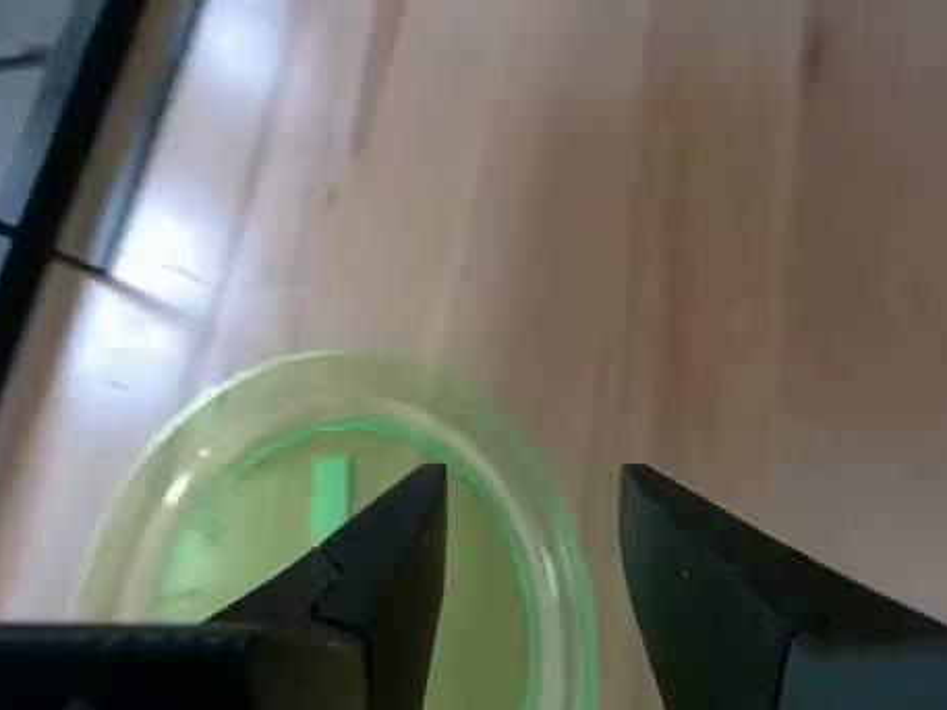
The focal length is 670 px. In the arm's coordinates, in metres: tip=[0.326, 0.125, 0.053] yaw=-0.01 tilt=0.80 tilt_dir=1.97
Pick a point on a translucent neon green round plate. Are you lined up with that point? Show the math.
Translucent neon green round plate: pixel (291, 446)
Spot straight below the gripper: (626, 545)
Gap right in the picture ≈ -0.102 m
Gap up in the picture ≈ 0.035 m
Picture right, in the arm's axes = (cos(yaw), sin(yaw)) = (cos(-0.01), sin(-0.01)) = (1.000, -0.010)
Picture up, in the arm's axes = (-sin(yaw), cos(yaw)) = (0.010, 1.000)
Move = gap right * picture right + gap up * picture up = -0.102 * (1.000, -0.010) + 0.035 * (0.010, 1.000) = (-0.102, 0.036) m
Goal = tip + move = (0.326, 0.125) + (-0.102, 0.036) = (0.224, 0.161) m
Length of the move = sqrt((-0.102)^2 + 0.036^2) = 0.108 m
Lined up (within 0.02 m)? 0.108 >= 0.02, so no
